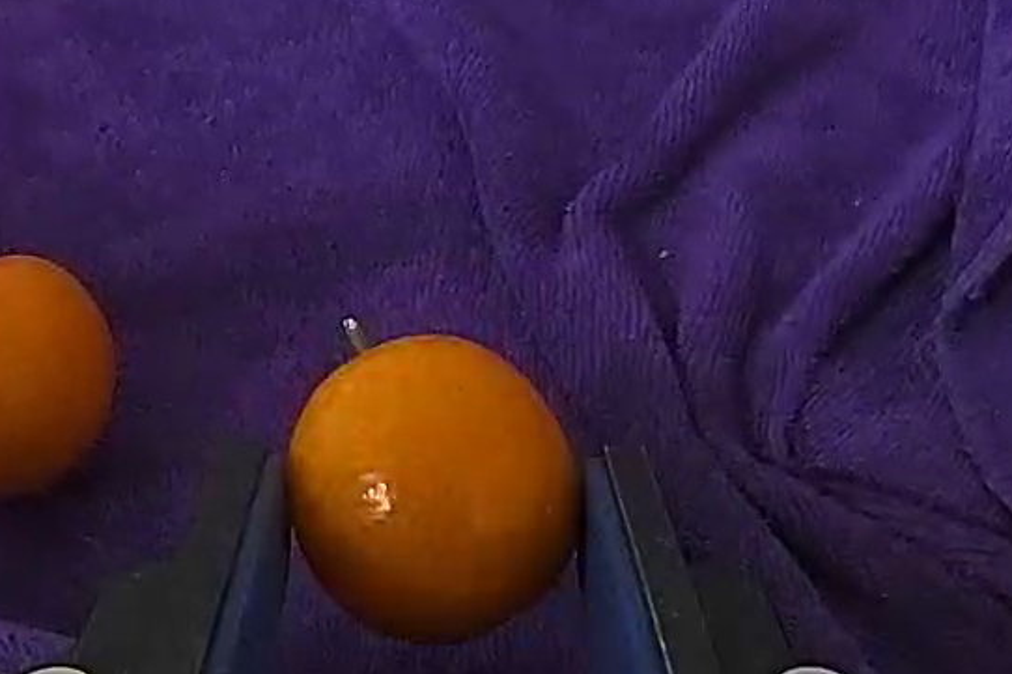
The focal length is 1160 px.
How distant is the smooth orange at (12, 368) from the purple towel at (695, 83) in millimeters?
122 millimeters.

Tell me the width of the large orange at (426, 462) in the real world. I need it in millimeters.
29 millimeters.

